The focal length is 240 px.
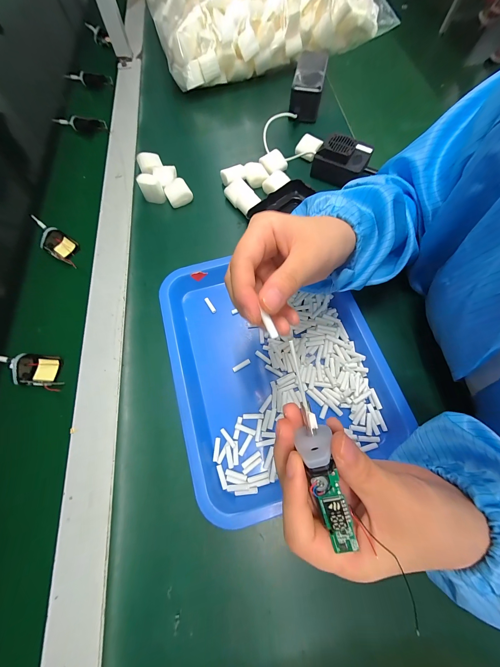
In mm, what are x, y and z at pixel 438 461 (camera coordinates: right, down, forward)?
(146, 99, 187)

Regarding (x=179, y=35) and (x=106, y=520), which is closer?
(x=106, y=520)

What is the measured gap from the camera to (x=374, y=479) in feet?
0.40

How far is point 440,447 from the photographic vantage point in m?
0.19

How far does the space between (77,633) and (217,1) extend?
0.88 m

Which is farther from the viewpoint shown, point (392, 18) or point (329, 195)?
point (392, 18)

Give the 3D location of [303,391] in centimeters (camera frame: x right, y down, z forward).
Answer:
(6.0, 6.6, 27.1)

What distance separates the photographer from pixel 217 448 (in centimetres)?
25.2

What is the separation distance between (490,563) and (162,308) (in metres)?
0.33

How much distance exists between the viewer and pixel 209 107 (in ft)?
1.60

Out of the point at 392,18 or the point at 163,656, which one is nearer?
the point at 163,656

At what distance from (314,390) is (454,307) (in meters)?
0.15

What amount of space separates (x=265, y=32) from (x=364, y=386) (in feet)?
2.17

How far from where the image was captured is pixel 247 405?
269 mm

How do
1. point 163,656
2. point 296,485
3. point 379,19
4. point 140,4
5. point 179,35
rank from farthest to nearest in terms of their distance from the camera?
point 140,4
point 379,19
point 179,35
point 163,656
point 296,485

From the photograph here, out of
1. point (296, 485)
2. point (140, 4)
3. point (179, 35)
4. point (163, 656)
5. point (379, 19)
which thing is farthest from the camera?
point (140, 4)

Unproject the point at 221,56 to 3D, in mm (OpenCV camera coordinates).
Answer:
(-54, -526, 458)

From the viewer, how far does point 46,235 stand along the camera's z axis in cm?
35.8

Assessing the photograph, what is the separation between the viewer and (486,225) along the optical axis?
18.6 cm

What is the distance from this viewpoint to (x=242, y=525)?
209mm

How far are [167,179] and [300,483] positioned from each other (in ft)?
1.46

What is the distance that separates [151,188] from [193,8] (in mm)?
345

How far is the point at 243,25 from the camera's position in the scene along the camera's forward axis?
17.27 inches
